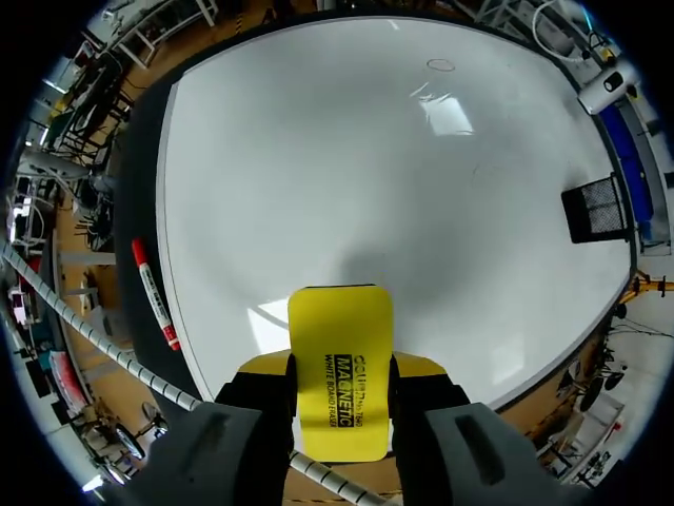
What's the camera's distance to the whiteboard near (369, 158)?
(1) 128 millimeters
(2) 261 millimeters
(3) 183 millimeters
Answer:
(3) 183 millimeters
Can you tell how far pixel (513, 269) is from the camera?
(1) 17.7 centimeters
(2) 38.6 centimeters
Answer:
(1) 17.7 centimeters
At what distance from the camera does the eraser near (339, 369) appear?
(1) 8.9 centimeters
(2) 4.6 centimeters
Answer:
(1) 8.9 centimeters
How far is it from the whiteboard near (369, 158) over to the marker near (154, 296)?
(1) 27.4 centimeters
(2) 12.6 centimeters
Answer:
(1) 27.4 centimeters
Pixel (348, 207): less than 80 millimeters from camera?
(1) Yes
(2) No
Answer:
(2) No
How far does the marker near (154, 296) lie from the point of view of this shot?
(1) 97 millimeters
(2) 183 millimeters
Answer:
(2) 183 millimeters
